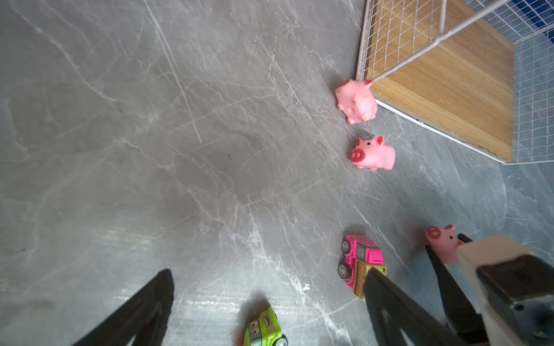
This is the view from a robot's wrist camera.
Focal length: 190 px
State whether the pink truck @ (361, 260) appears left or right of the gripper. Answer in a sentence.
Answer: From the hand's current position, the pink truck @ (361, 260) is to the right.
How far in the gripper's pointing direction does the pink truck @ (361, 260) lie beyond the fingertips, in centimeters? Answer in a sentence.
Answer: The fingertips would draw even with the pink truck @ (361, 260) after a forward move of 6.3 centimeters.
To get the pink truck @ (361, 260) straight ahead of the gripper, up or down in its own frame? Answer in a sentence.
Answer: To aim directly at the pink truck @ (361, 260), the end effector must shift, in its own frame, down.
